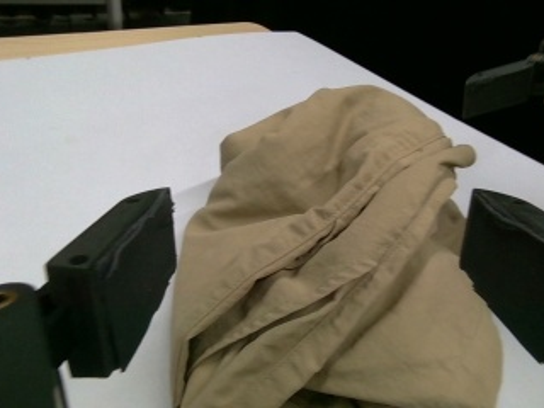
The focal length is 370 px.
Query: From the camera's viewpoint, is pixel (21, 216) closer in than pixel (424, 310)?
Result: no
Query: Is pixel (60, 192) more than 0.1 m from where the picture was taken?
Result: yes
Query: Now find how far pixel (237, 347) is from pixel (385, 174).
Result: 0.099 m
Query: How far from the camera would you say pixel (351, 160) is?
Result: 0.182 m
